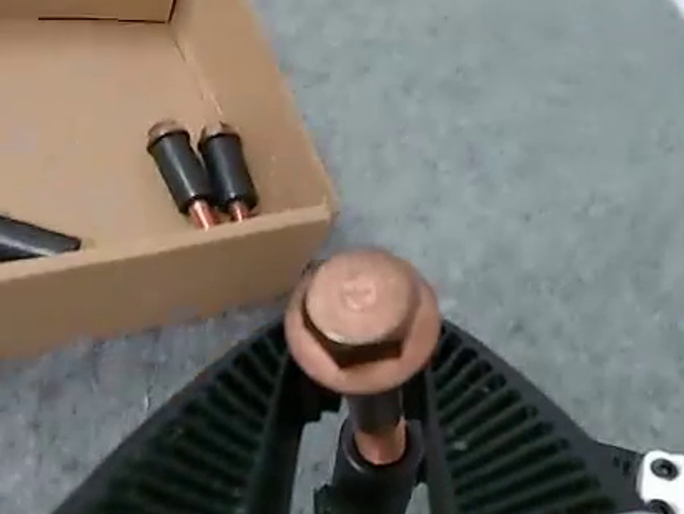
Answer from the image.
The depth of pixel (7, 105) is 38.4 cm.
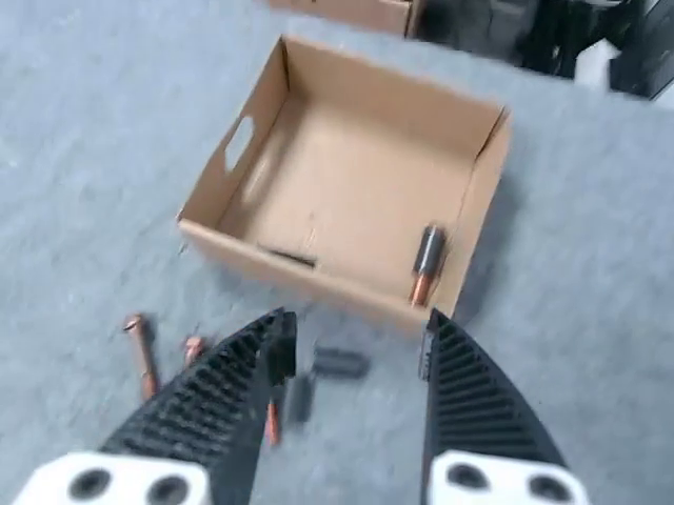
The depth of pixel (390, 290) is 36.8 cm.
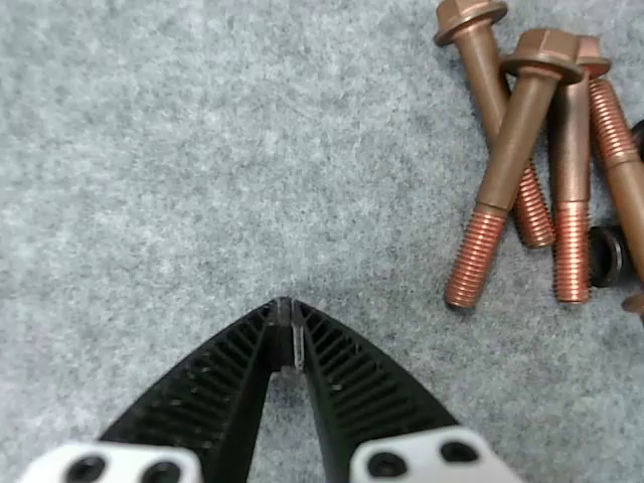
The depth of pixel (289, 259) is 13.0 cm.
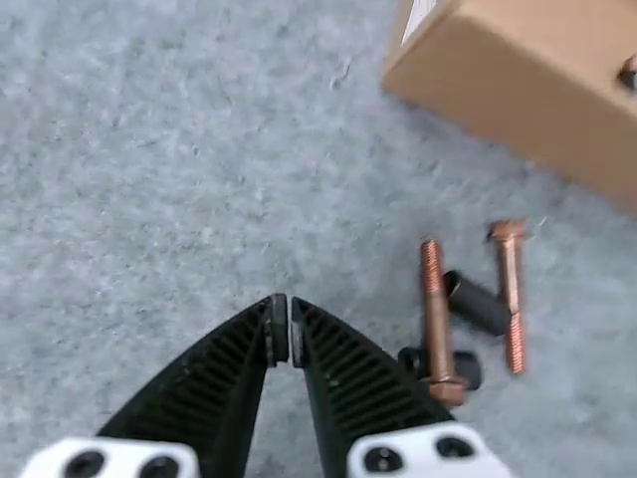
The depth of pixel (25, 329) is 16.7 cm.
